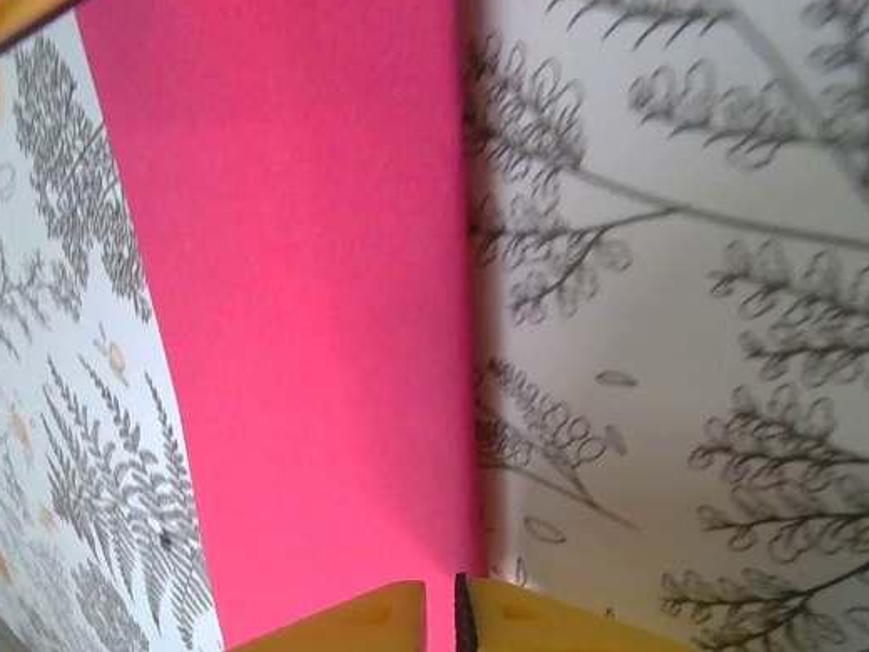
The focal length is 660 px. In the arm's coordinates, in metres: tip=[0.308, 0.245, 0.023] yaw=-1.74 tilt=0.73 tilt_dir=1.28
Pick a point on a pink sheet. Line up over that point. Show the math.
Pink sheet: at (278, 92)
Spot straight below the gripper: (496, 566)
Gap right in the image: about -0.023 m
Gap up in the image: about 0.069 m
Image right, in the arm's axes = (cos(yaw), sin(yaw)) = (cos(-1.74), sin(-1.74)) = (-0.168, -0.986)
Image up, in the arm's axes = (-sin(yaw), cos(yaw)) = (0.986, -0.168)
Move = gap right * image right + gap up * image up = -0.023 * (-0.168, -0.986) + 0.069 * (0.986, -0.168) = (0.072, 0.011) m
Target = tip + move = (0.308, 0.245) + (0.072, 0.011) = (0.380, 0.256) m
Length of the move = sqrt(0.072^2 + 0.011^2) = 0.073 m
Lined up already (within 0.02 m)? 0.073 >= 0.02, so no
